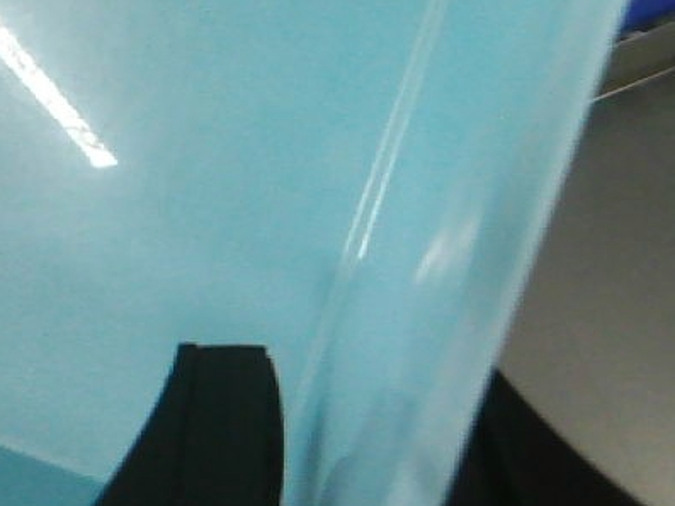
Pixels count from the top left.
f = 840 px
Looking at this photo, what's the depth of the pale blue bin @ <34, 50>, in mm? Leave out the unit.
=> 167
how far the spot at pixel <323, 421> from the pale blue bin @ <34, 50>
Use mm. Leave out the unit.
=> 94
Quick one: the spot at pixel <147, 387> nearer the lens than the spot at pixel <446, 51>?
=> no
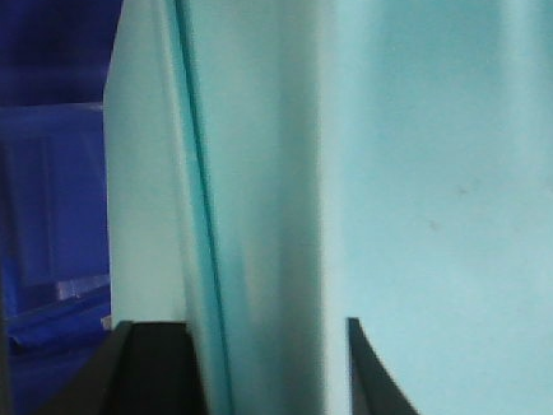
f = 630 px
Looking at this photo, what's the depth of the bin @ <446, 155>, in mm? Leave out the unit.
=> 223
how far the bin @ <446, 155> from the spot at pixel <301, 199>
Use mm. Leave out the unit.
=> 149
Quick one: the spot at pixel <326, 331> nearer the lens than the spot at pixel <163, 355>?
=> yes
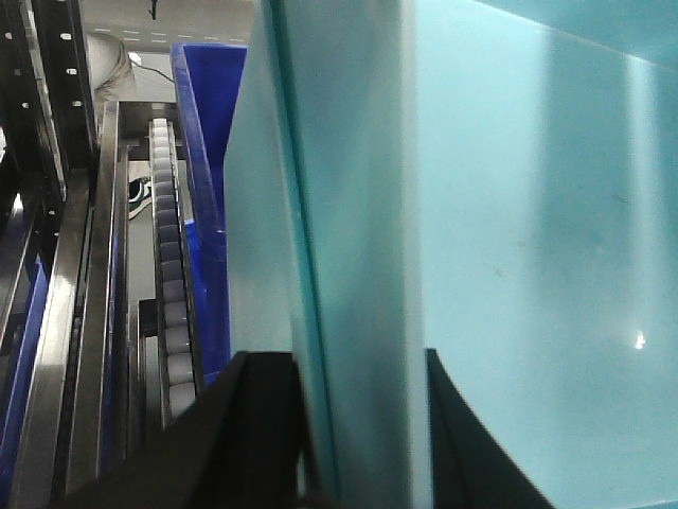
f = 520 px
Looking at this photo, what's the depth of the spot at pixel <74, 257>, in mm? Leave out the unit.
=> 588
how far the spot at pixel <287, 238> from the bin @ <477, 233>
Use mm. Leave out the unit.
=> 101
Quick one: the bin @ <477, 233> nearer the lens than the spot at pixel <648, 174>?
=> yes
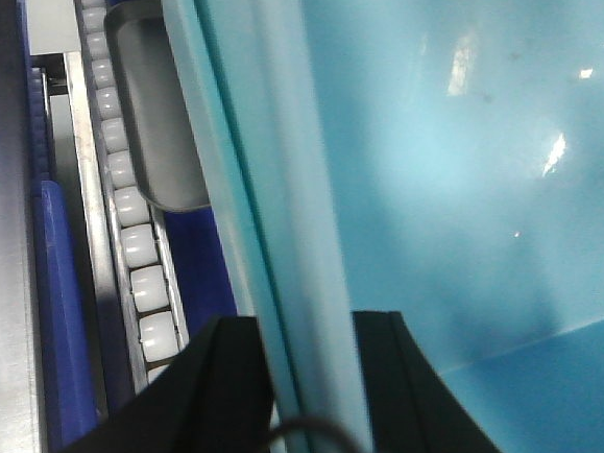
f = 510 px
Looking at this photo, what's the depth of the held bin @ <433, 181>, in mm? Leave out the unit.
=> 214
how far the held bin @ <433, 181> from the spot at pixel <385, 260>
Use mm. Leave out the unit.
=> 38
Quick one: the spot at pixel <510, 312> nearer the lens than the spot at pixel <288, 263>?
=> no
